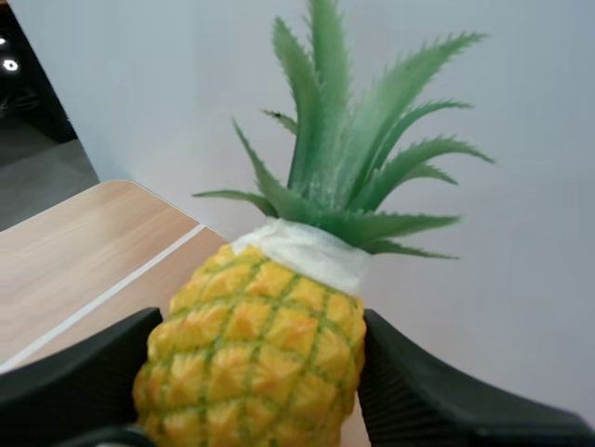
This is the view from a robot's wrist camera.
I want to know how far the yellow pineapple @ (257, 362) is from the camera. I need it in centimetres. 7.4 cm
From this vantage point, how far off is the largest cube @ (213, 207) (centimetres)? This photo doesn't show any largest cube.
